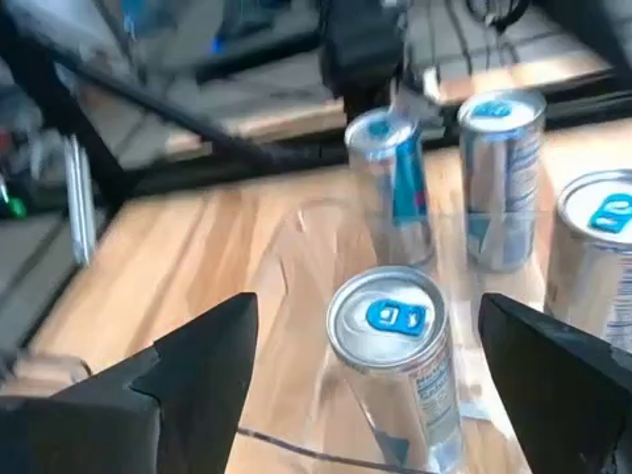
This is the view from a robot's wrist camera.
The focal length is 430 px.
(1) What left/right and up/down correction puts the grey can located at (499, 116) dead ahead of the jaws?
Solution: right by 10.0 centimeters / up by 3.3 centimeters
(2) How much approach distance remains between the fingertips and the grey can located at (499, 116)?
Solution: 19.2 centimeters
(3) How far is the soda can located at (389, 317) displaced sideways from the gripper fingers?
Solution: right by 1.5 centimeters
(4) how far in front of the tool tip is the soda can located at (389, 317), along the approach
Solution: 6.3 centimeters
